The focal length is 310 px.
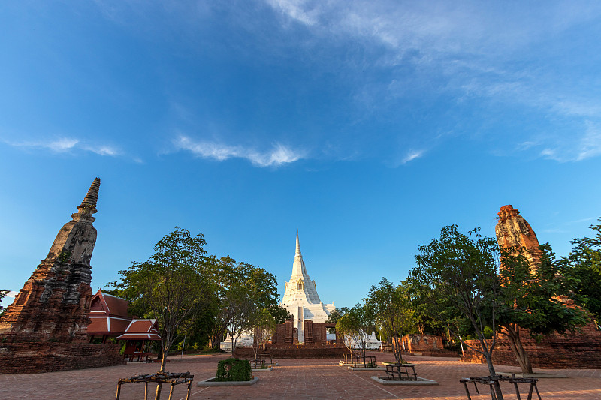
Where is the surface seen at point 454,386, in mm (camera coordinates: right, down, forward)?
(6709, 8136, 13477)

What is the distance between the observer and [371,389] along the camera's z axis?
42.7 ft

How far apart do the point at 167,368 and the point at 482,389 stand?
19.7 metres

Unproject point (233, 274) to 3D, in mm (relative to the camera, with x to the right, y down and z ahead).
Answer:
(-7878, 8714, 36156)

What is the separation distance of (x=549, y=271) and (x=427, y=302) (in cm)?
1182

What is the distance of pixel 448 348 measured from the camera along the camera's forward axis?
136ft

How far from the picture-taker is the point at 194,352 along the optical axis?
152 ft

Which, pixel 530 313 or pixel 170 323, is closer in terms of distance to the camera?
pixel 170 323

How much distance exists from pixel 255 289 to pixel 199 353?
25.2m

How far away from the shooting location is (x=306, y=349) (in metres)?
35.2

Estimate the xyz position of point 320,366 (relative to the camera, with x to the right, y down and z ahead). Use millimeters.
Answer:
(1580, 13232, 24484)

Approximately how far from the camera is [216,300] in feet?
82.9

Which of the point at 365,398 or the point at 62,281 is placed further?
the point at 62,281

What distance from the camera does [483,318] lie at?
12844mm

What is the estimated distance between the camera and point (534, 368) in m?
19.2

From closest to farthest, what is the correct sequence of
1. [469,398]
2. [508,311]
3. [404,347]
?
[469,398]
[508,311]
[404,347]

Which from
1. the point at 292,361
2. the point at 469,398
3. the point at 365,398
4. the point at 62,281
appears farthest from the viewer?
the point at 292,361

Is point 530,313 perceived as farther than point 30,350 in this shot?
No

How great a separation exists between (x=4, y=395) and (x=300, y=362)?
22268 millimetres

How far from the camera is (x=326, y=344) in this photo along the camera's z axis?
142 feet

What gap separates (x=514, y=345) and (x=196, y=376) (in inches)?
713

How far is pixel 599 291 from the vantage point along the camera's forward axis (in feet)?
61.4

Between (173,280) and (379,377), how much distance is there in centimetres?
1161
